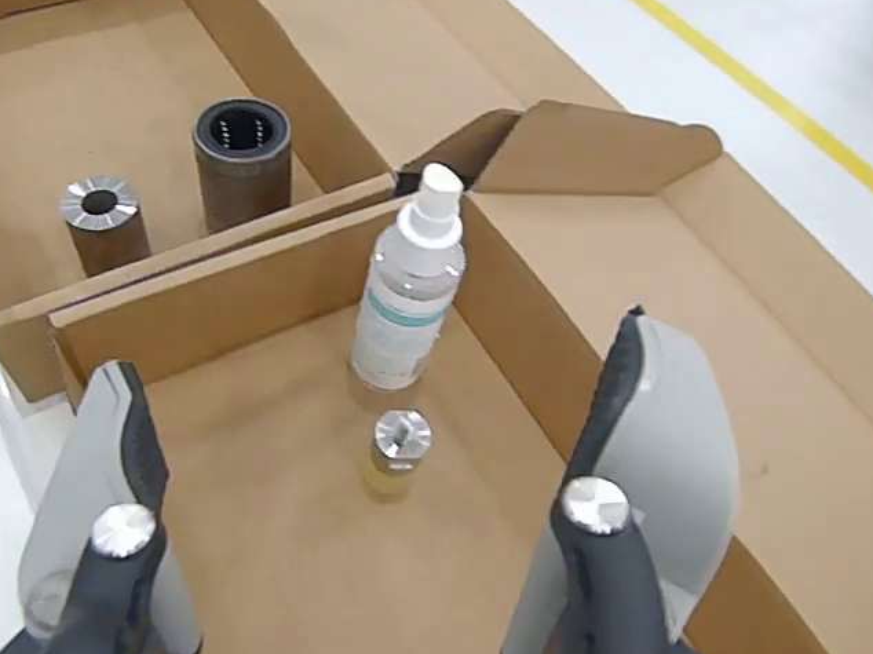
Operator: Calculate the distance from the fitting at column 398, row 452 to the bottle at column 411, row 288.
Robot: 7.2 centimetres
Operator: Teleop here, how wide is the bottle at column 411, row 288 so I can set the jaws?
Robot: 3.9 centimetres
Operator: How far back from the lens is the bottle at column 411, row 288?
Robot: 27.7 centimetres
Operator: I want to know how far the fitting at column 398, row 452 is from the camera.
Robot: 29.0 centimetres
